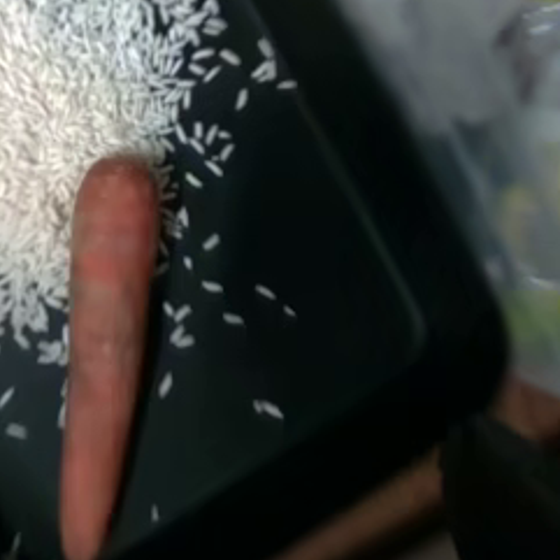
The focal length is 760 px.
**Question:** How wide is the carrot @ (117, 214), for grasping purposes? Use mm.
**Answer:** 20 millimeters

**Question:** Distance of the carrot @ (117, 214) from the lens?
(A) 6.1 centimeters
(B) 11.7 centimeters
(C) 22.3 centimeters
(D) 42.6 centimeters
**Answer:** (C)

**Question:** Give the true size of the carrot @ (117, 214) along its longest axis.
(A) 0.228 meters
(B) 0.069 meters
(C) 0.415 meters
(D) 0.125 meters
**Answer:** (D)

